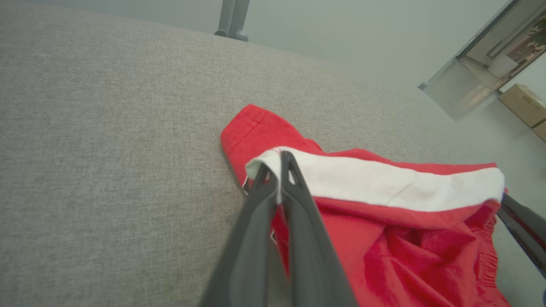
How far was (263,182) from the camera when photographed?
8.7 centimetres

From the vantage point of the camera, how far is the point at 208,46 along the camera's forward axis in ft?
0.886

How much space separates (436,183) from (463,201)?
0.029 metres

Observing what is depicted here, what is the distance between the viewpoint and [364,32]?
0.726 metres

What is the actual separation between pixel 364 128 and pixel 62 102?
296 millimetres

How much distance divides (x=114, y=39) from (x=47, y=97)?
0.342ft

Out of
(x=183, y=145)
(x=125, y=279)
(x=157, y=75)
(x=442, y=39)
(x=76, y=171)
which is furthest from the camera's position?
(x=442, y=39)

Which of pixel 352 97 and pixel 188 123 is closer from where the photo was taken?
pixel 188 123

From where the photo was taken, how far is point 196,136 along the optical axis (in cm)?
16.7

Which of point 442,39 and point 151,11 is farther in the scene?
point 442,39

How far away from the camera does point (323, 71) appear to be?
1.131 ft

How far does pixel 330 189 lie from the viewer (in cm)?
12.7

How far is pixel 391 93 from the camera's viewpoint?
0.397m

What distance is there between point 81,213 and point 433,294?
0.215 meters

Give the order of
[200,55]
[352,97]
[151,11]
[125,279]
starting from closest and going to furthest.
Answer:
[125,279] → [200,55] → [352,97] → [151,11]

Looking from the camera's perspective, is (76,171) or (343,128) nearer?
(76,171)

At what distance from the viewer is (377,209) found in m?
0.137

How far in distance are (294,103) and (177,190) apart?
161 mm

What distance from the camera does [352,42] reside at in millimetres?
748

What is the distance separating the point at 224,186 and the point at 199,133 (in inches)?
2.04

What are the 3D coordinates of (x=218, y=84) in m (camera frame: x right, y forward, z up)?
(-0.057, 0.218, 0.066)

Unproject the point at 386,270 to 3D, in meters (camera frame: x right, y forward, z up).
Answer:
(0.075, 0.134, -0.082)

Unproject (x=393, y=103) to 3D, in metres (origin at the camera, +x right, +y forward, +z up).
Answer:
(0.211, 0.360, 0.076)
